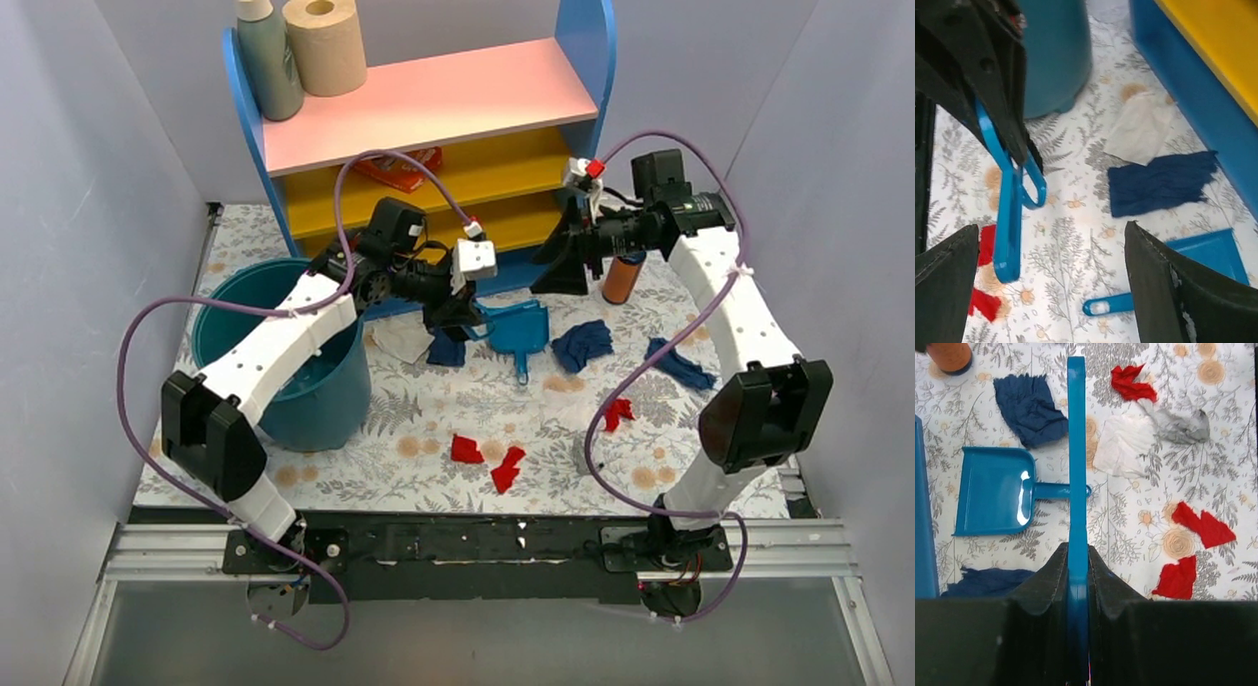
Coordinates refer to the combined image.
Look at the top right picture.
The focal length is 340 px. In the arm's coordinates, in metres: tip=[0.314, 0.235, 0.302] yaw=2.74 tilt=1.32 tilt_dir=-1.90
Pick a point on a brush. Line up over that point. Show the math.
Brush: pixel (1007, 203)
Where the gripper would land: (1115, 304)
Error right in the image: about -0.036 m
Error up in the image: about 0.030 m
Image right, in the arm's axes = (cos(yaw), sin(yaw)) = (cos(2.74), sin(2.74)) = (-0.920, 0.391)
Image up, in the arm's axes = (-sin(yaw), cos(yaw)) = (-0.391, -0.920)
Move = error right * image right + error up * image up = -0.036 * (-0.920, 0.391) + 0.030 * (-0.391, -0.920) = (0.021, -0.042) m
Target = tip + move = (0.314, 0.235) + (0.021, -0.042) = (0.335, 0.193) m
Length of the move = sqrt(0.021^2 + (-0.042)^2) = 0.047 m
Lined up to begin with (within 0.02 m)? 0.047 >= 0.02, so no
